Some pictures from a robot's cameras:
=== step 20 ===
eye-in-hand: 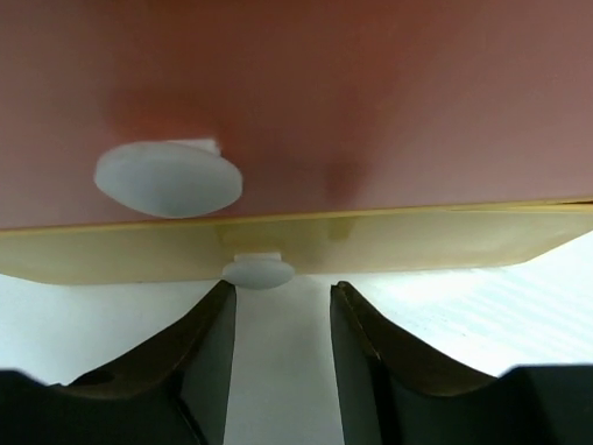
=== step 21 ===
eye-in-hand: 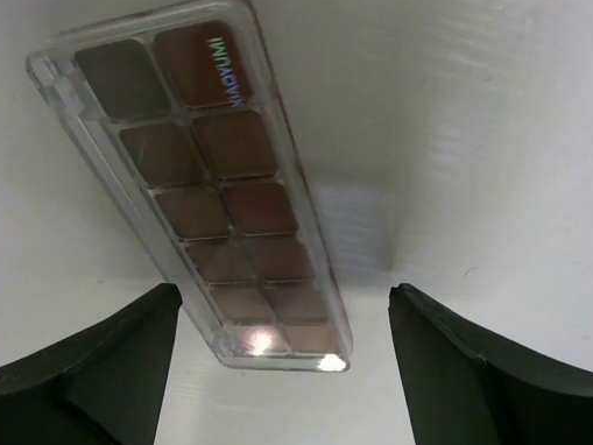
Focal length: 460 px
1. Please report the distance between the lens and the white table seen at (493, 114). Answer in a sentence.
The depth is 11.4 cm.
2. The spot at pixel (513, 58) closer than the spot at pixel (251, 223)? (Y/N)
Y
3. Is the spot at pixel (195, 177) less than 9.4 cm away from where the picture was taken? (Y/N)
N
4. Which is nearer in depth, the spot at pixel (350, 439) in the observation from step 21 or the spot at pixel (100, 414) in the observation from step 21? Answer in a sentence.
That's the spot at pixel (100, 414) in the observation from step 21.
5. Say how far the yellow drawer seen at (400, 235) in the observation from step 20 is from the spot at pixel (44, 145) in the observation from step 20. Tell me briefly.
Approximately 8.8 cm.
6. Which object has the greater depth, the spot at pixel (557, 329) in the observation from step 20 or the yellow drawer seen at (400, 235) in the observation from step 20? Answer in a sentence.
The spot at pixel (557, 329) in the observation from step 20 is farther.
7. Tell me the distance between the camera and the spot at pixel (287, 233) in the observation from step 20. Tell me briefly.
11.9 cm or so.
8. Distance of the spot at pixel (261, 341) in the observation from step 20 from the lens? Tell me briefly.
Depth: 17.0 cm.
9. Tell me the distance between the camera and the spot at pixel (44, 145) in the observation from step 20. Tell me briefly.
Estimated at 7.2 cm.
